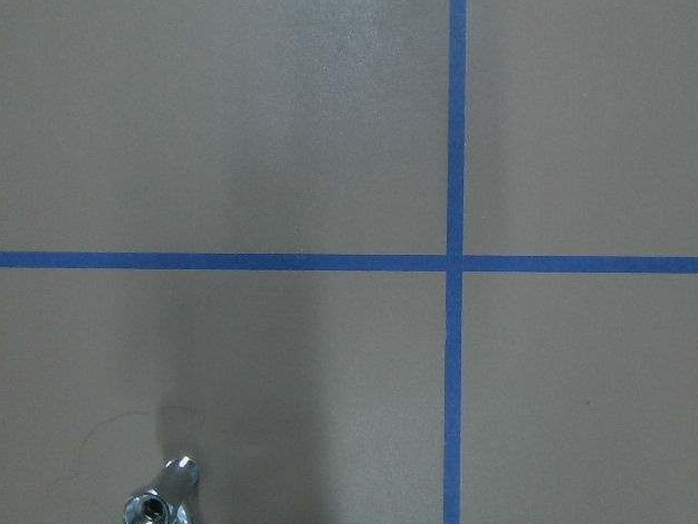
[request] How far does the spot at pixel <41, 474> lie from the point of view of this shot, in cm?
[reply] 32.1 cm, roughly.
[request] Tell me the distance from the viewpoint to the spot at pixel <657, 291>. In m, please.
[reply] Roughly 0.316 m from the viewpoint.
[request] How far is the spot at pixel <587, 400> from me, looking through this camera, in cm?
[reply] Maybe 31.7 cm.
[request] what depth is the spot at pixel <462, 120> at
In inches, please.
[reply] That's 12.4 in.
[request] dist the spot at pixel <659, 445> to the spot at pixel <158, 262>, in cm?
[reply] Looks like 32.9 cm.
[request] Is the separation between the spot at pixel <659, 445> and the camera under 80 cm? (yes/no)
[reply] Yes
